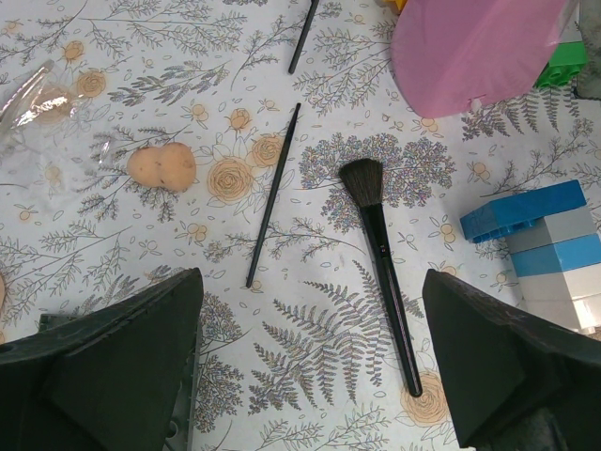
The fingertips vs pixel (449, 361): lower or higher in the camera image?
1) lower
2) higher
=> 2
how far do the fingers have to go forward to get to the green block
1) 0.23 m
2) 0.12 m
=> 1
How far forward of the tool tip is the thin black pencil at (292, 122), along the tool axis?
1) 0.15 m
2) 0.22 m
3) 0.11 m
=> 2
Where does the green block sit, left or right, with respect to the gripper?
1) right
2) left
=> 1
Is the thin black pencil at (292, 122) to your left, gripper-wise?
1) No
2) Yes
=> 2
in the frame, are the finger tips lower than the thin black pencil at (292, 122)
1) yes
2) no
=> 1
